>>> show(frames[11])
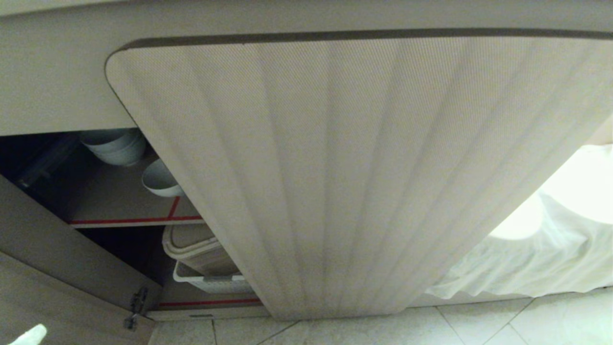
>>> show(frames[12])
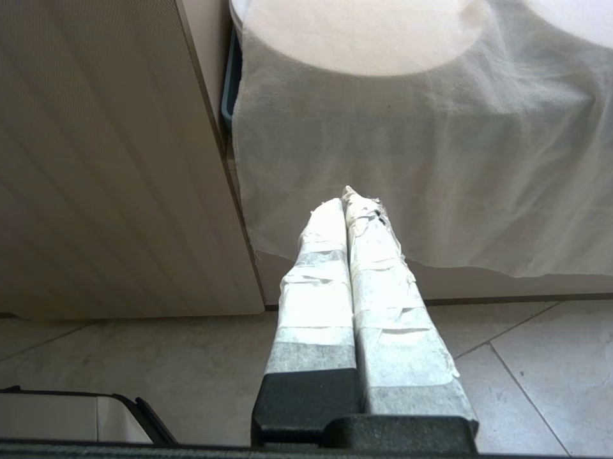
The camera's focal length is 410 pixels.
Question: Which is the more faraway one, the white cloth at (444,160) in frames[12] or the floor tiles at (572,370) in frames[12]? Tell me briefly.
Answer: The floor tiles, by depth.

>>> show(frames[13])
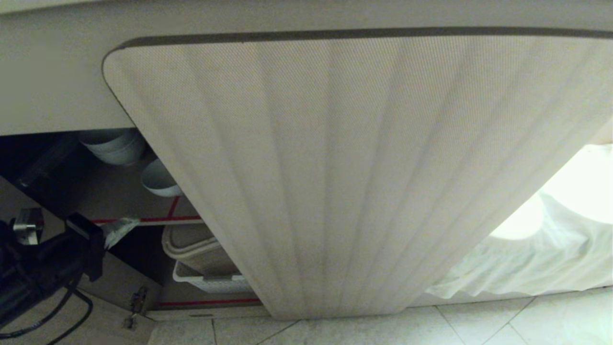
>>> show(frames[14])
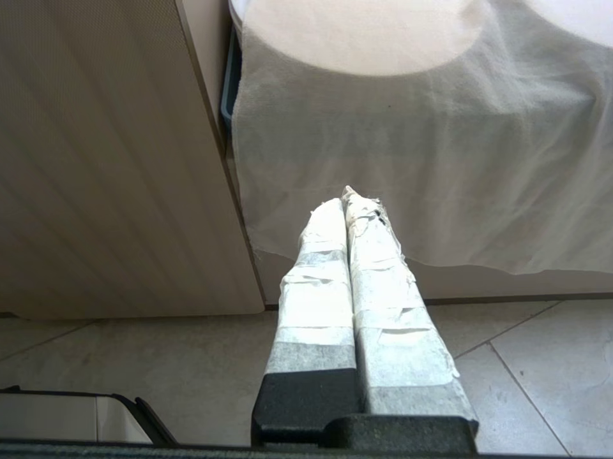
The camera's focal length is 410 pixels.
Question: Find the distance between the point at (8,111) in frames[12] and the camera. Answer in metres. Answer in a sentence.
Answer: Its depth is about 0.310 m.

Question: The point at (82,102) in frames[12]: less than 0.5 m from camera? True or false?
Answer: True.

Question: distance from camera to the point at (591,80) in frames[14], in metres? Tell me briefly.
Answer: Roughly 0.347 m from the viewpoint.

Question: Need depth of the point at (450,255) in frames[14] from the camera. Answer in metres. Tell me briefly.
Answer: Approximately 0.521 m.

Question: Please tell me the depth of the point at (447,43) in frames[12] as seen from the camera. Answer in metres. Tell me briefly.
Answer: 0.352 m.

